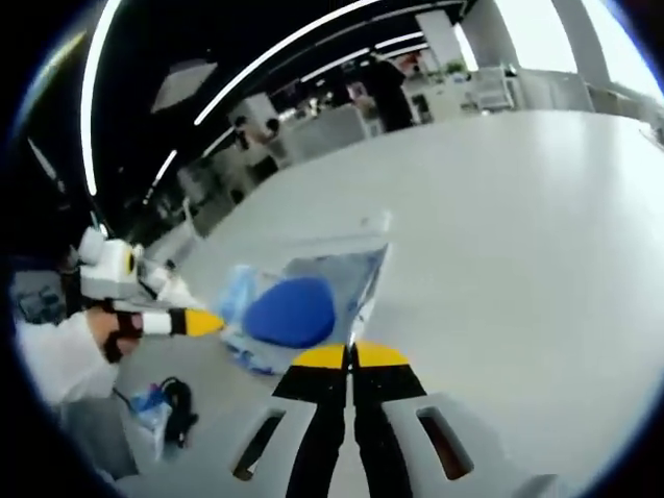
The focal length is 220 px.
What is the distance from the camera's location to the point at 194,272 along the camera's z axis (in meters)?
0.554

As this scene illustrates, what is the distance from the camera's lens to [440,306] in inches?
6.93

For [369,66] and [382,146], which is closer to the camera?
[382,146]

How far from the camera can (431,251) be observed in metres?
0.231

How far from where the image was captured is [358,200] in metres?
0.403

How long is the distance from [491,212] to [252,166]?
3423mm

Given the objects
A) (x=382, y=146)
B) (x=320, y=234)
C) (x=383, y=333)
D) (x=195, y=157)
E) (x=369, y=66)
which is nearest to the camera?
(x=383, y=333)

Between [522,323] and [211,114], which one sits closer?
[522,323]

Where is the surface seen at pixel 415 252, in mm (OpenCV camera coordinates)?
(96, 4, 241)

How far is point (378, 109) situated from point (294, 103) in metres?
1.469

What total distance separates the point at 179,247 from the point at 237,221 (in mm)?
1439

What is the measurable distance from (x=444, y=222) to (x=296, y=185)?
53.3 centimetres

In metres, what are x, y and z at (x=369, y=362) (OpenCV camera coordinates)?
(0.016, 0.049, 0.086)

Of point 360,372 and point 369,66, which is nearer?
point 360,372

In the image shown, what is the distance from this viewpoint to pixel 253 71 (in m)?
3.189

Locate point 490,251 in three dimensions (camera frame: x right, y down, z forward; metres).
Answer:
(0.164, 0.004, 0.187)

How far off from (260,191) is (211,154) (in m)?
4.184

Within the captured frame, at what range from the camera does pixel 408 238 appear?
0.265m

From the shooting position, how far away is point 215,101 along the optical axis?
10.661ft

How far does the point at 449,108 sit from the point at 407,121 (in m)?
0.620

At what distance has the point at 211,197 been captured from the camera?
4.256m

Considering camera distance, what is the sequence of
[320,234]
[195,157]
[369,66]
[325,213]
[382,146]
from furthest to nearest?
1. [195,157]
2. [369,66]
3. [382,146]
4. [325,213]
5. [320,234]

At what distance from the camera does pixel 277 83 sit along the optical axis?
11.100 feet
